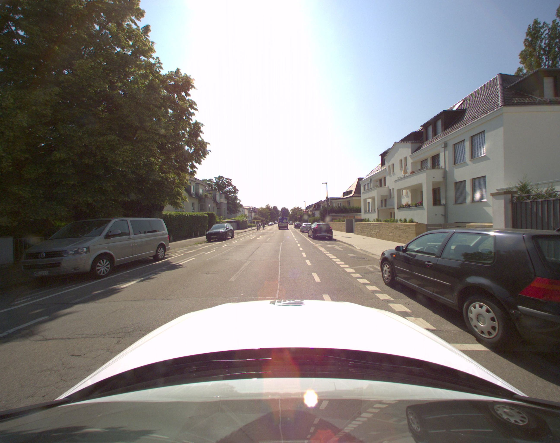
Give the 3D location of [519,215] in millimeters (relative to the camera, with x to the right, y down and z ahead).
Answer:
(7466, -158, 6635)

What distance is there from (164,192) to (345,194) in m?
48.4

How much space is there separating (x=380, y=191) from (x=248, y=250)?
21.0m

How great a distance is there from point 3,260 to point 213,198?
4086 centimetres

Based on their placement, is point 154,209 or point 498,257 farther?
point 154,209

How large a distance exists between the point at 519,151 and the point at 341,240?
11.7 m

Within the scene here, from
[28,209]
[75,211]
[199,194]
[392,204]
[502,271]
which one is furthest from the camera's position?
[199,194]

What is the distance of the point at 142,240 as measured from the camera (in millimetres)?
8381

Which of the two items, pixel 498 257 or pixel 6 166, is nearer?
pixel 498 257

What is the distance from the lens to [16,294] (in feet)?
17.5

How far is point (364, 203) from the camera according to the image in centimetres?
3111

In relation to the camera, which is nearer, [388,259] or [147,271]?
[388,259]

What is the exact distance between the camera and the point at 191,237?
24.1 metres

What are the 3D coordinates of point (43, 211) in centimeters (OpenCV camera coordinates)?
(-924, -34, 807)

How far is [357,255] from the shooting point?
9.72m

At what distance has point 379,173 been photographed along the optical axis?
28816mm

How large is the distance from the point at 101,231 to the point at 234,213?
54.7 metres

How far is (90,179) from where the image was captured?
9.89 meters

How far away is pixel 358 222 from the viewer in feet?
68.7

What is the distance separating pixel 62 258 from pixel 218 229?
47.2 feet

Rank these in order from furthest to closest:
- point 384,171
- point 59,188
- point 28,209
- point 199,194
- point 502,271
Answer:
1. point 199,194
2. point 384,171
3. point 59,188
4. point 28,209
5. point 502,271

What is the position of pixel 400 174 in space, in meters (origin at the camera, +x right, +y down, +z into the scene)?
(13.26, -5.08, 23.77)

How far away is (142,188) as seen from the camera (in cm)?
1358
